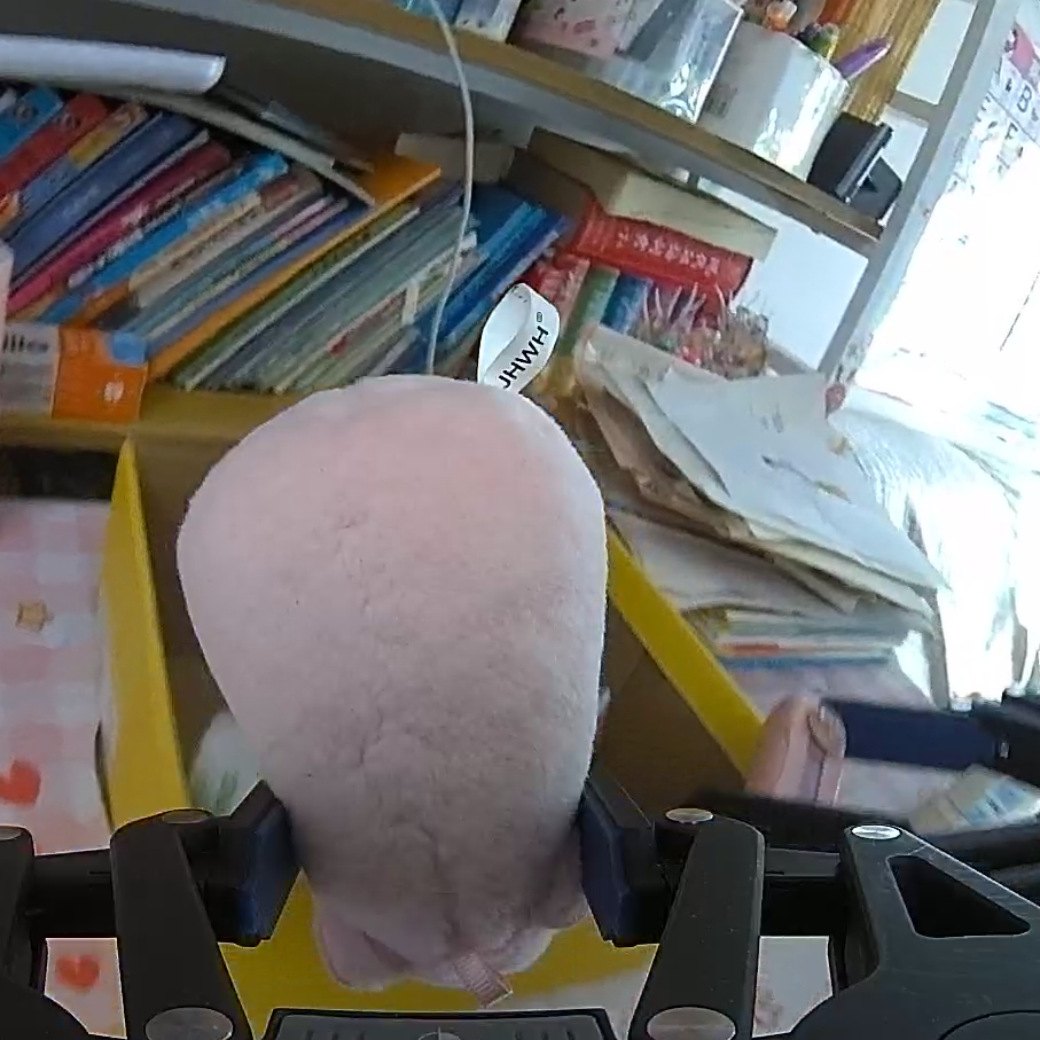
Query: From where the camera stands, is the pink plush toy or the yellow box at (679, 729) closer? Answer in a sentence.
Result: Of the two, the pink plush toy and the yellow box at (679, 729), the one nearest the camera is the pink plush toy.
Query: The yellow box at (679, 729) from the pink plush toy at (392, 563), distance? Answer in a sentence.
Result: The distance of the yellow box at (679, 729) from the pink plush toy at (392, 563) is about 28.9 cm.
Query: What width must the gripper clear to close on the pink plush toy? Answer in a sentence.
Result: The width of the pink plush toy is 5.7 cm.
